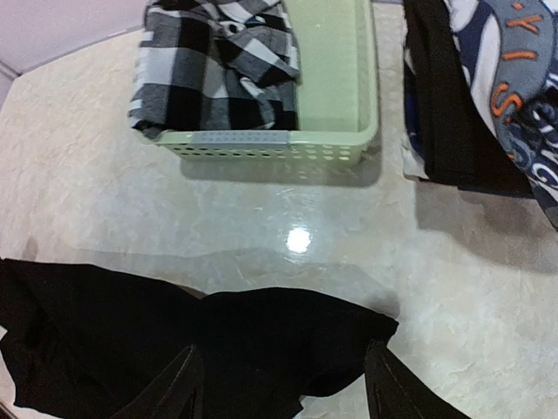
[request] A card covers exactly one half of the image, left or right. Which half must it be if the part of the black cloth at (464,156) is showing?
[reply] left
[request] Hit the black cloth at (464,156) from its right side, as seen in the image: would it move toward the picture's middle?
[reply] yes
